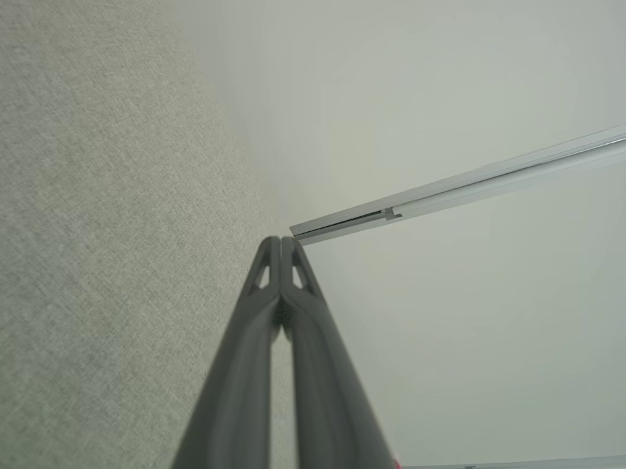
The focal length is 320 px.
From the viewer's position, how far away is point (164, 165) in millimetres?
213

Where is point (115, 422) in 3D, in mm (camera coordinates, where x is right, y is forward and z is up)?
(-90, 138, -87)

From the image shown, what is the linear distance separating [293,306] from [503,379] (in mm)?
900

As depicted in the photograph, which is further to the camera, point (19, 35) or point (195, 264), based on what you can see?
point (195, 264)

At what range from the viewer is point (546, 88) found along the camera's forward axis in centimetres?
56.2

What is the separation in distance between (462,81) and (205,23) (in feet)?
1.614

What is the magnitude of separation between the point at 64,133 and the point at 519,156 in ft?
2.388

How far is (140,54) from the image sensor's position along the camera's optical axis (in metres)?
0.224

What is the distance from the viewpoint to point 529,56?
1.816ft

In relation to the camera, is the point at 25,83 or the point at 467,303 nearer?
the point at 25,83

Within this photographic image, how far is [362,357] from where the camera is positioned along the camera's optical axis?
3.167ft

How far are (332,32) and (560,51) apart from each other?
0.373 metres

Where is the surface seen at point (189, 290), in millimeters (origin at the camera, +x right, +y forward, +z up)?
(-81, 203, -37)

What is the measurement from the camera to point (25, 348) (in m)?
0.113

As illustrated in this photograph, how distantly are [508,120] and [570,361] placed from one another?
532mm

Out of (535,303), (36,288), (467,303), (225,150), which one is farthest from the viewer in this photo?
(467,303)

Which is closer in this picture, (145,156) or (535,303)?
(145,156)

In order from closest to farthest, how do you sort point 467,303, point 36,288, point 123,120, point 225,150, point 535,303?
point 36,288, point 123,120, point 225,150, point 535,303, point 467,303

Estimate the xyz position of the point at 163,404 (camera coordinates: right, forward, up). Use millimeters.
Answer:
(-79, 163, -90)

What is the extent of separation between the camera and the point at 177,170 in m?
0.224

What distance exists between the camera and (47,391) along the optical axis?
0.383 ft

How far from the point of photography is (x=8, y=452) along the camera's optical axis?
3.96 inches

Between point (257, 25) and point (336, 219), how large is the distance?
0.432 m
